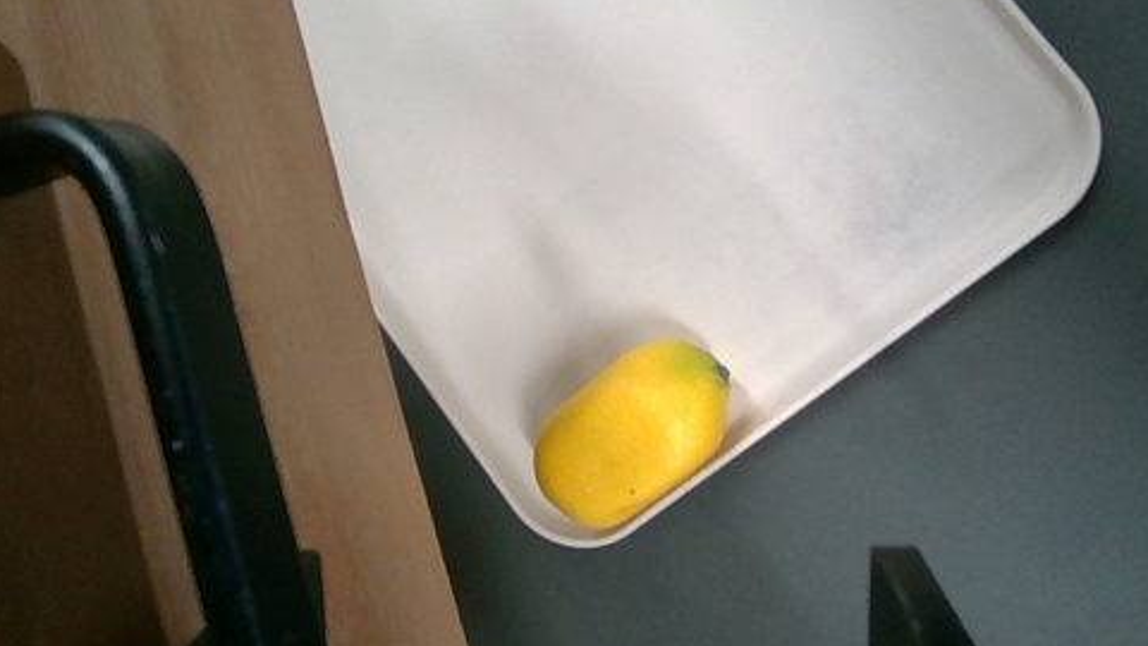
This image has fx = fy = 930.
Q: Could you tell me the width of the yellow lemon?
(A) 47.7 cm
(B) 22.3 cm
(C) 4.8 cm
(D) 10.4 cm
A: C
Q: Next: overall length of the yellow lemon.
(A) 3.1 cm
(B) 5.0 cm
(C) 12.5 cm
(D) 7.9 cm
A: D
